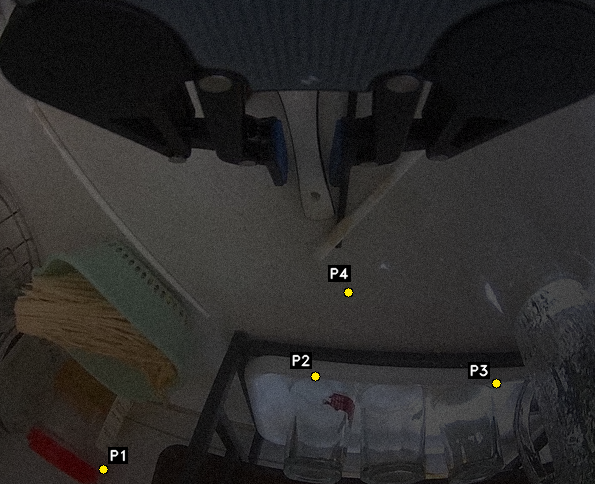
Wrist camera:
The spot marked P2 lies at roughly 232 mm from the camera.
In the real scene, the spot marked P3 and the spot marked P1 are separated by 396 mm, point to point.
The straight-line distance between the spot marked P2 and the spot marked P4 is 74 mm.
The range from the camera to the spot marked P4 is 214 mm.
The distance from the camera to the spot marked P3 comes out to 205 mm.
